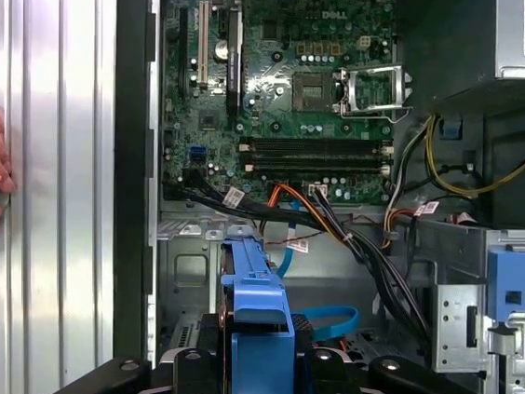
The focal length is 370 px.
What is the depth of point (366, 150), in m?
0.39
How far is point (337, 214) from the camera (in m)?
0.41
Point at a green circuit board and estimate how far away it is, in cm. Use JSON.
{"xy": [321, 30], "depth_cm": 39.6}
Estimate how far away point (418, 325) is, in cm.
28.9
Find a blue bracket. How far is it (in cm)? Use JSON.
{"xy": [263, 351], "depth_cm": 12.1}
